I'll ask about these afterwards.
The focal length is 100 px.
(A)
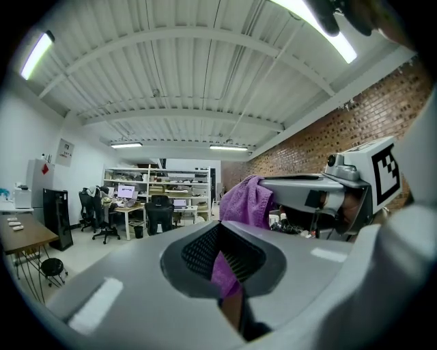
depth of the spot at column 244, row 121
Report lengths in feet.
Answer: 8.7 feet
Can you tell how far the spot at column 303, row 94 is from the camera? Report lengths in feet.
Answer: 5.8 feet
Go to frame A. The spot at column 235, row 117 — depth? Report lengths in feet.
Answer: 8.7 feet
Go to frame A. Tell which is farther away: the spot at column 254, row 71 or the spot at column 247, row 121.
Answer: The spot at column 247, row 121
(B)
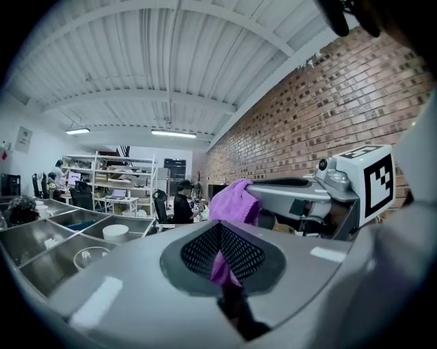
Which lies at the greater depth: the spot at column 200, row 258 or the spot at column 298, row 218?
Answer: The spot at column 298, row 218
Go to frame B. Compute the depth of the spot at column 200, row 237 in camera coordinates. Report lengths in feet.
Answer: 0.2 feet
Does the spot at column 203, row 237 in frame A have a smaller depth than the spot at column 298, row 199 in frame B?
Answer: Yes
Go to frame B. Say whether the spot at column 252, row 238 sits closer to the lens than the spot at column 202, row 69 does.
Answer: Yes
